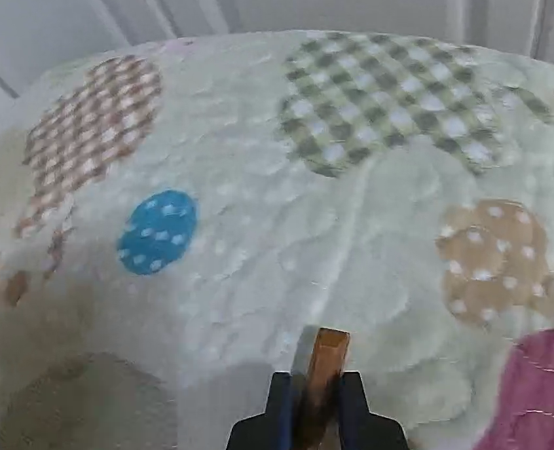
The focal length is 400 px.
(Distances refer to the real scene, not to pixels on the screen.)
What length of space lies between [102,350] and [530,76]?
0.754 feet

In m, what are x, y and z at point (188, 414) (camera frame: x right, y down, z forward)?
(-0.032, 0.065, 0.128)

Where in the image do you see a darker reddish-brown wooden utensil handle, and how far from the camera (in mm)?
[327, 363], 117 mm

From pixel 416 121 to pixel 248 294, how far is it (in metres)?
0.100

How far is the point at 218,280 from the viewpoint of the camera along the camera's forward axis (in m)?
0.151

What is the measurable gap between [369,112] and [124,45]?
0.499m

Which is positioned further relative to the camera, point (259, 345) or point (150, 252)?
point (150, 252)

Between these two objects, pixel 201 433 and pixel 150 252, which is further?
pixel 150 252

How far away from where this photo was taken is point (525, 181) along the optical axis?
0.441 feet

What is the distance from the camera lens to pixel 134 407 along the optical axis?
0.441ft

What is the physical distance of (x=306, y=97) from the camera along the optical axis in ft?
0.610

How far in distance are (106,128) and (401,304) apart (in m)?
0.197

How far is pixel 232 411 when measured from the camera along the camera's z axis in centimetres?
12.4

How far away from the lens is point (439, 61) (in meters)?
0.176

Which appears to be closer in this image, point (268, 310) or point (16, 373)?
point (268, 310)

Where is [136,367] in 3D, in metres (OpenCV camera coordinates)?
(-0.055, 0.053, 0.142)

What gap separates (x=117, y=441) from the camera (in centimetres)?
12.9

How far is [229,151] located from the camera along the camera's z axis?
7.18 inches
